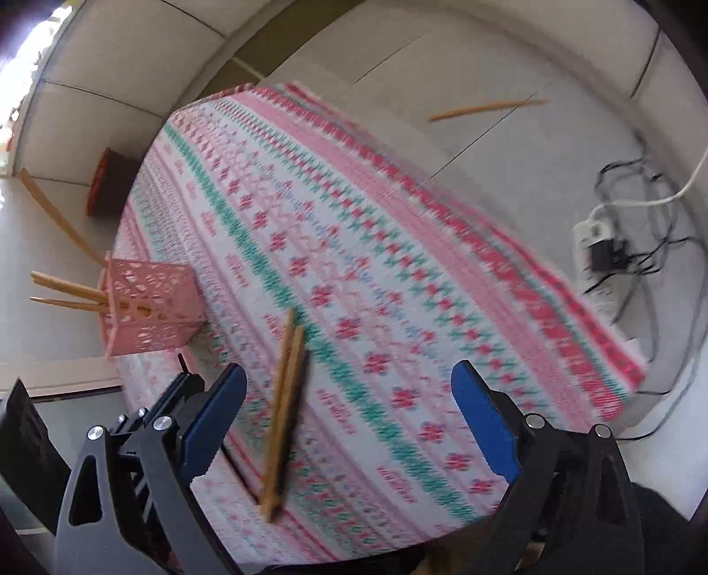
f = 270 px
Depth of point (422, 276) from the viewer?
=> I'd say 155 mm.
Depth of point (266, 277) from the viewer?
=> I'd say 211 mm.
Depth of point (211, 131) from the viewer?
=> I'd say 271 mm.
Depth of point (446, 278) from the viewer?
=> I'd say 148 mm.
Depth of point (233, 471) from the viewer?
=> I'd say 242 mm.
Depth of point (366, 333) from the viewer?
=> I'd say 172 mm.
